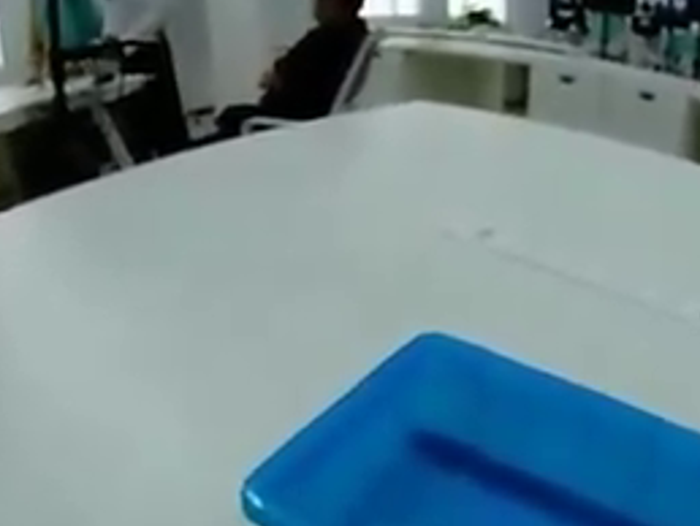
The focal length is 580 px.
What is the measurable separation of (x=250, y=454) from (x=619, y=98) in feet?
8.024

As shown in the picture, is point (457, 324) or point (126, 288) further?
point (126, 288)

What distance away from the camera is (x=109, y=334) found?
0.349m

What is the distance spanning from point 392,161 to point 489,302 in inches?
13.95

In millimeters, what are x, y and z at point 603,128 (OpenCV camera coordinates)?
(1109, -615, 2311)

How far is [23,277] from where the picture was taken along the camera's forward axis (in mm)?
433

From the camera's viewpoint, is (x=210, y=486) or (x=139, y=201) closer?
(x=210, y=486)

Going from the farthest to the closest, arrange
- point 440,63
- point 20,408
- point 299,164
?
point 440,63 → point 299,164 → point 20,408

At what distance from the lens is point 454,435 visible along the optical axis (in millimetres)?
246

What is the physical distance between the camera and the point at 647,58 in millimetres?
4312

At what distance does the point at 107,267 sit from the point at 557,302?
0.349 metres

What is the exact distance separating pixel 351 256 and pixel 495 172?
0.972 feet

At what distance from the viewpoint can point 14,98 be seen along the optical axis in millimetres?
1905

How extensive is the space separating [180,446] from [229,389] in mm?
48

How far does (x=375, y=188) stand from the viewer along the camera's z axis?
0.598 metres

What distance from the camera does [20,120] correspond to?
168.2cm

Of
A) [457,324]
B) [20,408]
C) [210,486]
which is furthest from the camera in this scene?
[457,324]

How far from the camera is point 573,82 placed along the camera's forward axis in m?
2.345

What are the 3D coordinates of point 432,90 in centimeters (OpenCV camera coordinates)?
(49.8, -104.5, 333.4)

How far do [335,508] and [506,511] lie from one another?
72mm

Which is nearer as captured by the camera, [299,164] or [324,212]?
[324,212]

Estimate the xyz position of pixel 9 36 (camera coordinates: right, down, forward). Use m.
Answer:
(-2.456, -1.766, 3.475)

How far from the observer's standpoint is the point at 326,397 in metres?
0.291
